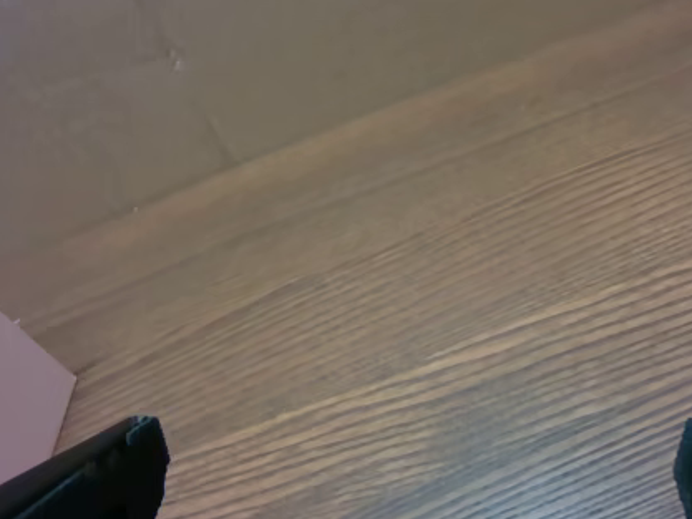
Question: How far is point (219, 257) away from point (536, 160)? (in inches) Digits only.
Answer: 11.1

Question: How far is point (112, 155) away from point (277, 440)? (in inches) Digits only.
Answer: 16.7

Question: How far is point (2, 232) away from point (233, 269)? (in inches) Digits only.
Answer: 13.4

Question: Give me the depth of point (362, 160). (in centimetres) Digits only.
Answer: 53.1

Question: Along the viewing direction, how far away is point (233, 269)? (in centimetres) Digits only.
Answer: 46.5

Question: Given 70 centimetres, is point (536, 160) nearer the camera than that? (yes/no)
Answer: yes

